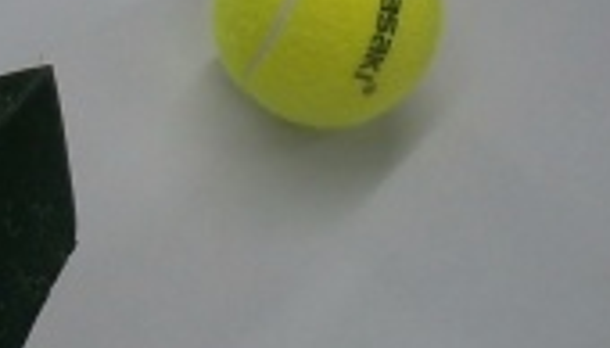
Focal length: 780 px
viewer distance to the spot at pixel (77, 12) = 258 mm
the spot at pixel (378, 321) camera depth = 213 mm
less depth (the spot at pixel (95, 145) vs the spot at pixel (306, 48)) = the spot at pixel (306, 48)
